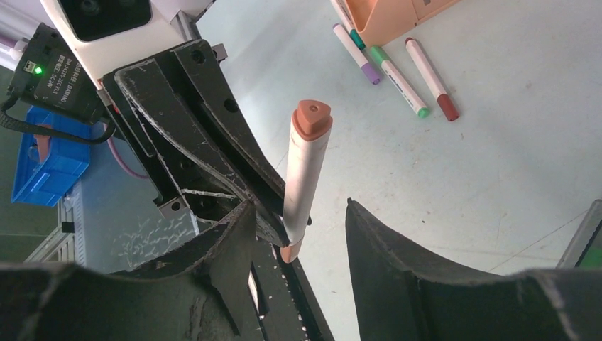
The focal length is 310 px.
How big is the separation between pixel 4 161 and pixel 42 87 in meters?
1.263

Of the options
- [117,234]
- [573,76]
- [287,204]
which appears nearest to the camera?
[287,204]

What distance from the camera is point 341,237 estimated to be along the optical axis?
1.223 ft

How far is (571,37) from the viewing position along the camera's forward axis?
0.295 metres

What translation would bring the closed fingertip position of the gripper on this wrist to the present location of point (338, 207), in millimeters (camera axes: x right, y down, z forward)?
(46, 29, 234)

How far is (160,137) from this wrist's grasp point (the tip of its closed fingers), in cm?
9.2

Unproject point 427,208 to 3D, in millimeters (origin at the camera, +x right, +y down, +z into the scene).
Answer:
(134, 41, 329)

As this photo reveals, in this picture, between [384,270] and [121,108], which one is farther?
[121,108]

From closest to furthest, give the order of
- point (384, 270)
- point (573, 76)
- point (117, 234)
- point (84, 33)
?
point (384, 270), point (84, 33), point (573, 76), point (117, 234)

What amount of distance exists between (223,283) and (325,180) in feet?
1.056

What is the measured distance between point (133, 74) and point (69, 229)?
0.780 metres

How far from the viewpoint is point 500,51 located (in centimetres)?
32.6

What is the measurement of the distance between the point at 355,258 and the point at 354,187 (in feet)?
0.862

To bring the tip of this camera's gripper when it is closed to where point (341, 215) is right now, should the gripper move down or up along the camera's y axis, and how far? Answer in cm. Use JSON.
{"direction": "down", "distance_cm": 3.9}

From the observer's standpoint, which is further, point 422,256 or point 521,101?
point 521,101

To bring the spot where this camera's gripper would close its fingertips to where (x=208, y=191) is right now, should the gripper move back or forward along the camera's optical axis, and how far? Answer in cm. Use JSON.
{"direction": "forward", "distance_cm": 3.4}

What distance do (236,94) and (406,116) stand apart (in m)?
0.303

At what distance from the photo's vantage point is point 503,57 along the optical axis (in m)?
0.323

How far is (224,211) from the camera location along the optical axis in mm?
198

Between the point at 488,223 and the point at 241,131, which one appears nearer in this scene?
the point at 241,131

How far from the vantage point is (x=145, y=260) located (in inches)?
21.95

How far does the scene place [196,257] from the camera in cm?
8.0

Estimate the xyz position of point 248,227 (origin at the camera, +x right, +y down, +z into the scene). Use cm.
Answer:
(-2.2, 2.3, 12.5)

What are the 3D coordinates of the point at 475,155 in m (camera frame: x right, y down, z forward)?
(0.179, -0.016, 0.316)

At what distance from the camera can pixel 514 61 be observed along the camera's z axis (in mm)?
317

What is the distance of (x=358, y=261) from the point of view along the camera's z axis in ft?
0.379

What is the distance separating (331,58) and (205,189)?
0.326 metres
